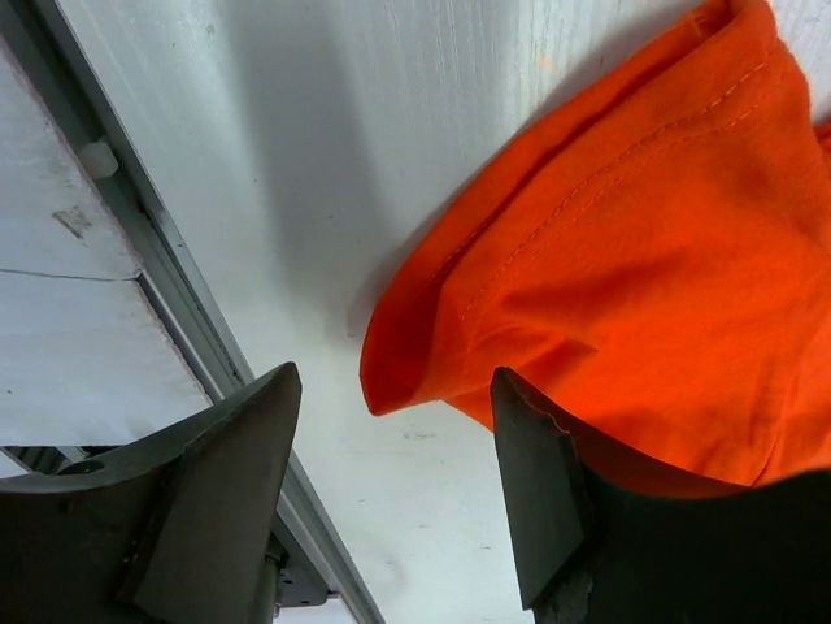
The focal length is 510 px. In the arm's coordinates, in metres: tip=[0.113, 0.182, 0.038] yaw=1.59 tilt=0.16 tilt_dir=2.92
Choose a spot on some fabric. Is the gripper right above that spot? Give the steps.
Fabric: at (632, 259)
Where the gripper would land: (394, 337)
Error right in the picture ≈ 0.072 m
Error up in the picture ≈ 0.024 m
Picture right, in the arm's axes = (cos(yaw), sin(yaw)) = (cos(1.59), sin(1.59)) = (-0.019, 1.000)
Picture up, in the arm's axes = (-sin(yaw), cos(yaw)) = (-1.000, -0.019)
Move = error right × picture right + error up × picture up = 0.072 × (-0.019, 1.000) + 0.024 × (-1.000, -0.019) = (-0.025, 0.072) m
New position = tip + move = (0.113, 0.182) + (-0.025, 0.072) = (0.088, 0.254) m
Distance to move = √((-0.025)² + 0.072²) = 0.076 m
Lined up (within 0.02 m)? 0.076 ≥ 0.02, so no
